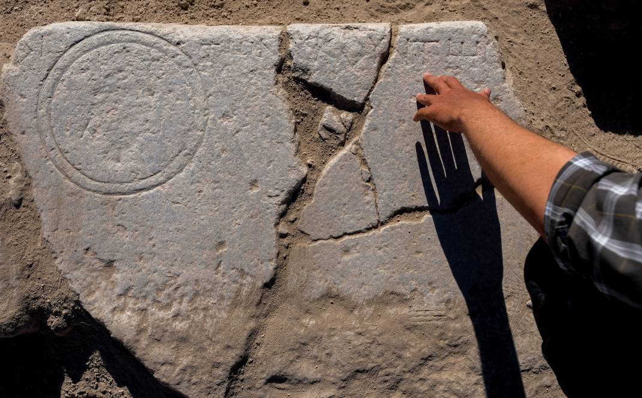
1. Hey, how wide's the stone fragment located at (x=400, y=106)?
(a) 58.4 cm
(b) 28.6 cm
b
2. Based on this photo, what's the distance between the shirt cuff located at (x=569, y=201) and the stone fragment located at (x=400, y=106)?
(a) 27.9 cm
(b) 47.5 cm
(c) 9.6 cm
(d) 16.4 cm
b
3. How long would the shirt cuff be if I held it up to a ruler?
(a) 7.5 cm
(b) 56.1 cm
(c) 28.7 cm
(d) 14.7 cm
d
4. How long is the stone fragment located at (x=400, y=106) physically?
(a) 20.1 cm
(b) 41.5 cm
b
